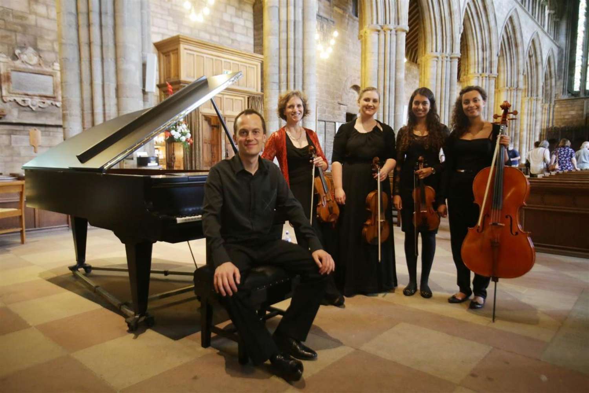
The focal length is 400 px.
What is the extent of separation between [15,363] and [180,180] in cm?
133

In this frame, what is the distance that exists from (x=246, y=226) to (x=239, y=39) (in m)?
11.7

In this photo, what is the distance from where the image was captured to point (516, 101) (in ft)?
70.1

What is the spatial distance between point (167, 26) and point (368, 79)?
227 inches

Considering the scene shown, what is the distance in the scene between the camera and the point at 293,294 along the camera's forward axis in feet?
7.13

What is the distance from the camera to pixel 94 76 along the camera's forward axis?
638cm

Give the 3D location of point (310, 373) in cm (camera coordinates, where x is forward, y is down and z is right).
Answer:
(203, 90, 8)

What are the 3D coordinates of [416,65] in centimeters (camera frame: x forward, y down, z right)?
(2105, -692, 644)

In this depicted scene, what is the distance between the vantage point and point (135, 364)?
214 centimetres

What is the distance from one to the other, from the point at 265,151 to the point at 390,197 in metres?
1.11

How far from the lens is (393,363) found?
2137 mm

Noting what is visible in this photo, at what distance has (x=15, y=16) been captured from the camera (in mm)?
8531

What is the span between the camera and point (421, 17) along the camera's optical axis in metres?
14.0

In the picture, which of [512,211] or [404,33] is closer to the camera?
[512,211]

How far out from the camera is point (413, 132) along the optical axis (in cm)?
324

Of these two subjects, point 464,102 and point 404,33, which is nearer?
point 464,102

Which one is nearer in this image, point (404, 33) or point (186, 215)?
point (186, 215)

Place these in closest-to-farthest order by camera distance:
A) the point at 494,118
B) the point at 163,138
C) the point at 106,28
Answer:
the point at 494,118 → the point at 106,28 → the point at 163,138

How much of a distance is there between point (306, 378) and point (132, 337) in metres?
1.20

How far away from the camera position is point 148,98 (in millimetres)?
7020

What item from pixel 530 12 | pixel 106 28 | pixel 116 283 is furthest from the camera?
pixel 530 12

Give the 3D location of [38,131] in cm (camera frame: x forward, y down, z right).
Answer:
(881, -143, -568)

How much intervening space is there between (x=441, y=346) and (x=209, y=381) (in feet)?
4.43
